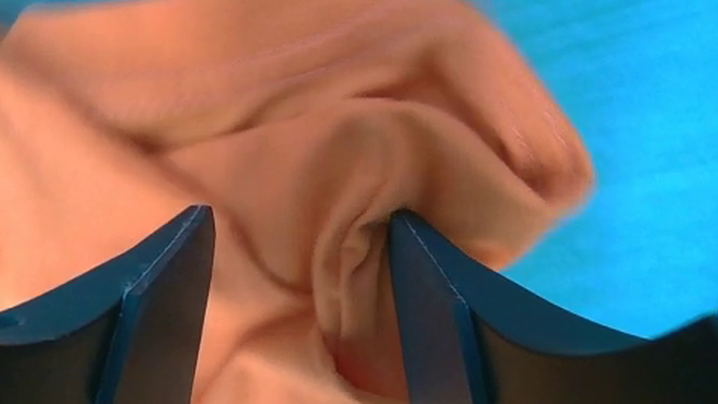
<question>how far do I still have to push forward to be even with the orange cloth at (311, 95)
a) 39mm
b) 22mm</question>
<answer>b</answer>
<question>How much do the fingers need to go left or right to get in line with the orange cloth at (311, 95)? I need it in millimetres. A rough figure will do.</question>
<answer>right: 3mm</answer>
